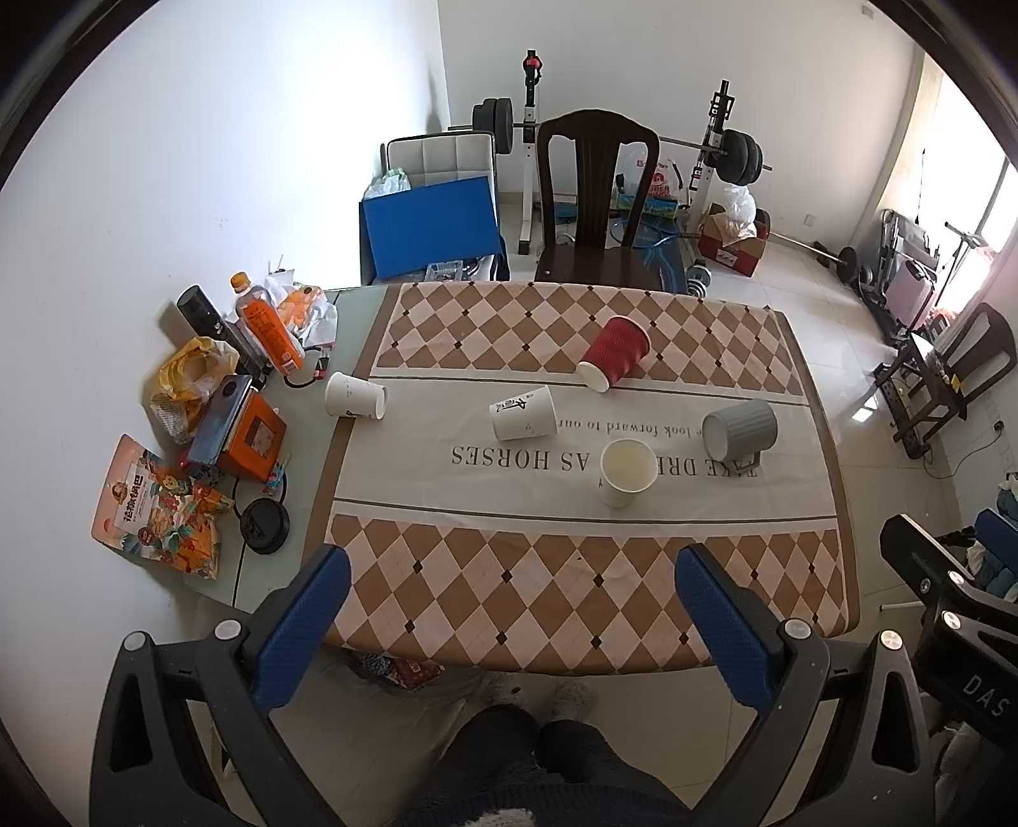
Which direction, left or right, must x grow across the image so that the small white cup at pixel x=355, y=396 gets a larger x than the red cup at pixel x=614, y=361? left
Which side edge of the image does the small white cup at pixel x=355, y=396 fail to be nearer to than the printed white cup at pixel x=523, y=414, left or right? right
